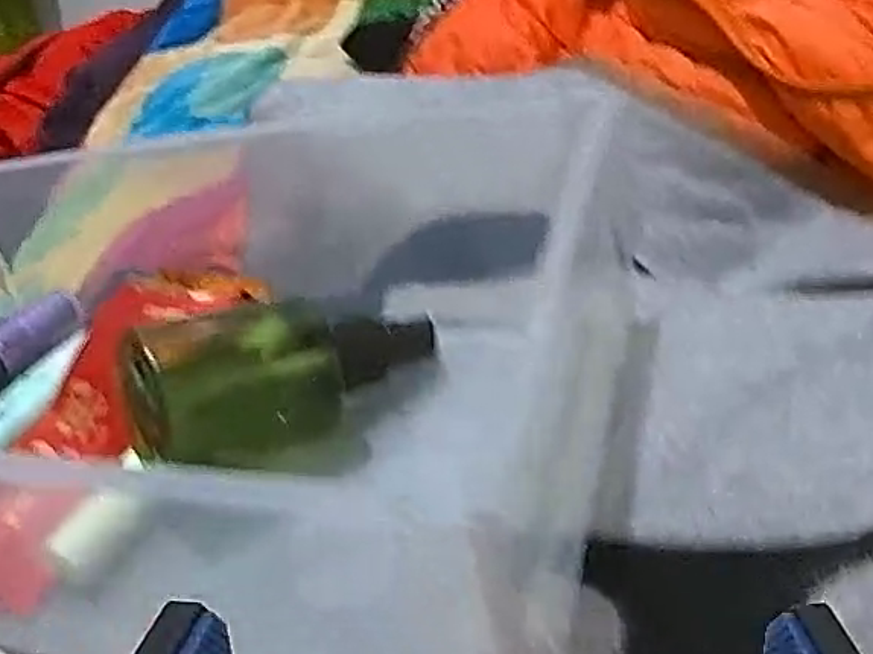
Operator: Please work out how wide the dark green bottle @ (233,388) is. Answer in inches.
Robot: About 1.5 in
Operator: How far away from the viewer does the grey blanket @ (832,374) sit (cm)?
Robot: About 24.8 cm
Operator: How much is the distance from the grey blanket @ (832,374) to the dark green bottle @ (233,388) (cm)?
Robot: About 16.1 cm
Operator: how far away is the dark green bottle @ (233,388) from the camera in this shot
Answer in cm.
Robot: About 23.4 cm
